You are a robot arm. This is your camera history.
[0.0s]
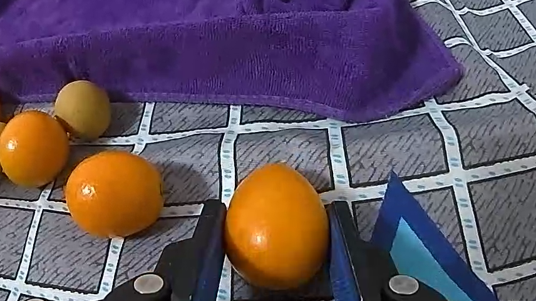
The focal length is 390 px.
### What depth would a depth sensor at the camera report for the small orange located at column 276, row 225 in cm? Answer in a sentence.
Relative to the camera, the small orange located at column 276, row 225 sits at a depth of 10.2 cm.

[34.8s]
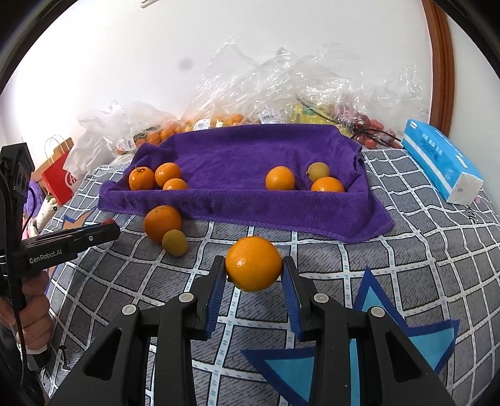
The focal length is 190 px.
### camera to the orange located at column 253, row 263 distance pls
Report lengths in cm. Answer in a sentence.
Seen from the camera, the orange located at column 253, row 263 lies at a depth of 10.0 cm.

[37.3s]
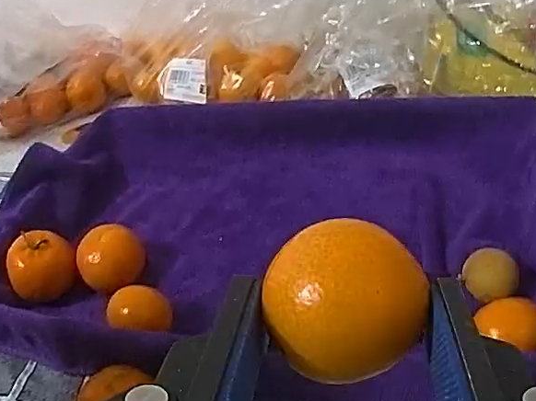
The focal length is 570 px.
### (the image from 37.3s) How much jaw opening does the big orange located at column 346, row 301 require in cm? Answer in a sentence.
In reality, the big orange located at column 346, row 301 is 3.2 cm wide.

